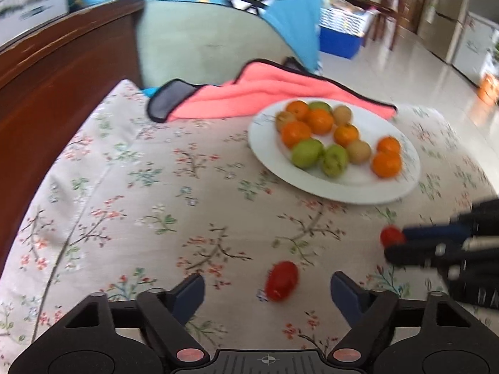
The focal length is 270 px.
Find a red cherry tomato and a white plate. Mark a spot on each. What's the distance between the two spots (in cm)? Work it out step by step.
Red cherry tomato: pixel (281, 281), depth: about 18.0 cm
White plate: pixel (341, 195), depth: about 23.8 cm
Offset in the image plane: about 8.5 cm
Depth offset = 23.8 - 18.0 = 5.8 cm
Distance = sqrt(offset in the image plane^2 + depth offset^2) = sqrt(8.5^2 + 5.8^2) = 10.3 cm
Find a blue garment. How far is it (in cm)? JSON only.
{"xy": [298, 19], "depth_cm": 33.8}
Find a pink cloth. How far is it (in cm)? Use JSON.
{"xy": [269, 87], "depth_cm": 34.6}
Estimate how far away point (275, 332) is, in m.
0.171
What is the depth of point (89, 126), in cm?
25.7
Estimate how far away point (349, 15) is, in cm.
128.3
